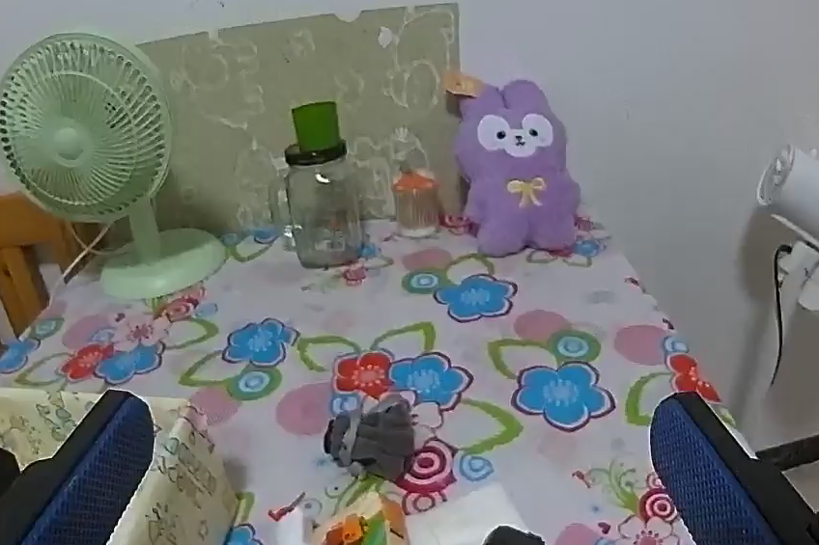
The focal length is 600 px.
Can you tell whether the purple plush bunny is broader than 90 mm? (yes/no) Yes.
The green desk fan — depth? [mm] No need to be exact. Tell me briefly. About 542 mm from the camera.
